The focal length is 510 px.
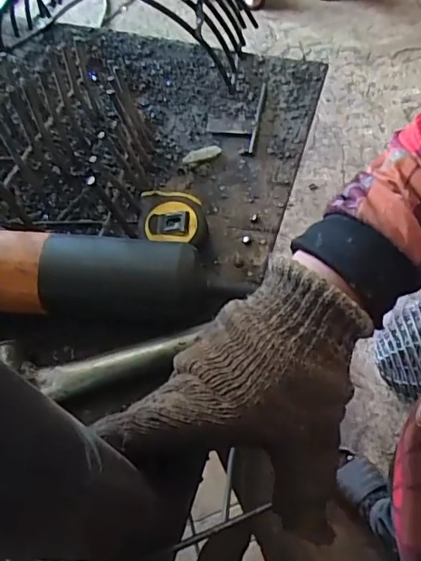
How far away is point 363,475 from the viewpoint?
1118 mm

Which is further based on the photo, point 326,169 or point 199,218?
point 326,169

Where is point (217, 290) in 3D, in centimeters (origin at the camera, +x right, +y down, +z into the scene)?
(0.5, 0.8, 38.1)

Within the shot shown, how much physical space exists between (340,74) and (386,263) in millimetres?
1662

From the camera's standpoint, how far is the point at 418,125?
29.8cm

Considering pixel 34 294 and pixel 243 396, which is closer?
pixel 243 396

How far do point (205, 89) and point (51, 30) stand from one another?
0.19m

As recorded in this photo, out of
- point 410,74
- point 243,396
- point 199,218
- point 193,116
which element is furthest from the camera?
point 410,74

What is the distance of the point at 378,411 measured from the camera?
1.23m

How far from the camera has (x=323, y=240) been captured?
29.2 cm

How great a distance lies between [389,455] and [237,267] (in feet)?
3.17

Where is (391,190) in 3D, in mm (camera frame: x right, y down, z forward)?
(103, -51, 290)

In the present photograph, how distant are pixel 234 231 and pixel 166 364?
127 mm

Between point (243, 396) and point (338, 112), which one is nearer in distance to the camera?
point (243, 396)

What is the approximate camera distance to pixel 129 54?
1.718 feet

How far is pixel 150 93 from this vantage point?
1.644 feet

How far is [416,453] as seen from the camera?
31.2 cm

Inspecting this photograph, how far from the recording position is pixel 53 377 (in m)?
0.36

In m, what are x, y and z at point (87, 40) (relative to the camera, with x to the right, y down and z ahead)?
(-0.131, -0.256, 0.543)

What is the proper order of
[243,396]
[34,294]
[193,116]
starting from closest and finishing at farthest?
[243,396] < [34,294] < [193,116]

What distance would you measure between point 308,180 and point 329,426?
1.38 meters

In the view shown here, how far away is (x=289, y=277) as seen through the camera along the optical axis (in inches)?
11.37

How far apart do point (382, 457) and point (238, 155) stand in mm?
973
